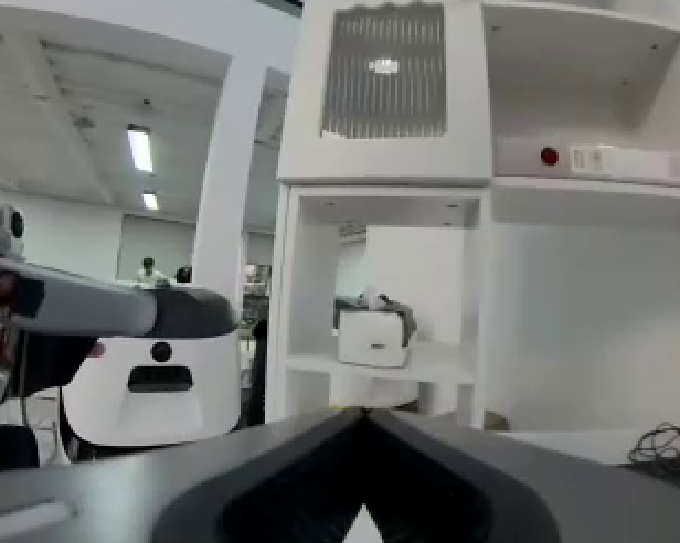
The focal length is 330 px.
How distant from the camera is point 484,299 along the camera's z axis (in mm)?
394

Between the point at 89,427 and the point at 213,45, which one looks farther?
the point at 213,45

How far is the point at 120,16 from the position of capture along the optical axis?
1.352m

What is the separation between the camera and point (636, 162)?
0.345m

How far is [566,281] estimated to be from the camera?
2.643 feet

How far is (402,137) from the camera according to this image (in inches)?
16.80

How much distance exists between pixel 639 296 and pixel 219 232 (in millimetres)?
1728

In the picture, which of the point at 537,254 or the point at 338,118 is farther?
the point at 537,254

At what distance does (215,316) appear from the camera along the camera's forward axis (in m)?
0.947

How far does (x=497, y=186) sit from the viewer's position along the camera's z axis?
1.314 feet

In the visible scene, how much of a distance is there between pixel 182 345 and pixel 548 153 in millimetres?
925

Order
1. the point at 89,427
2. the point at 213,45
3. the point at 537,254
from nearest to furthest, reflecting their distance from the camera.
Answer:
the point at 89,427
the point at 537,254
the point at 213,45

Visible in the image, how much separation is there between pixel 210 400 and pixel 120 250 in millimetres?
4502

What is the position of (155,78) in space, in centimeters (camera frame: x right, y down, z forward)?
(-143.6, -144.6, 216.1)

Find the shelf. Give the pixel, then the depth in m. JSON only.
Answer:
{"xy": [608, 195], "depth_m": 0.372}

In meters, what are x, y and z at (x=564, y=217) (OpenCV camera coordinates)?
(0.399, -0.093, 0.514)

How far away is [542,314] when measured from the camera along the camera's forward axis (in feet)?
2.852

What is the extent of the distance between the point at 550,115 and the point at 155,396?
118.7 centimetres
